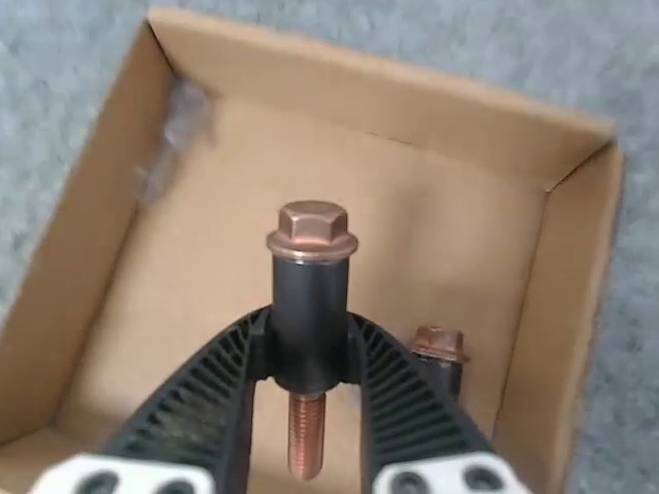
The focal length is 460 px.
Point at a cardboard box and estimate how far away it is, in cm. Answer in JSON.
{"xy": [391, 98], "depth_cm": 17.4}
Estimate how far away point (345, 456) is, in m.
0.17
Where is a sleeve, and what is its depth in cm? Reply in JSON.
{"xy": [307, 293], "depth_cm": 10.9}
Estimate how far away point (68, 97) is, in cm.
21.2
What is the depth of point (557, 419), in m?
0.13
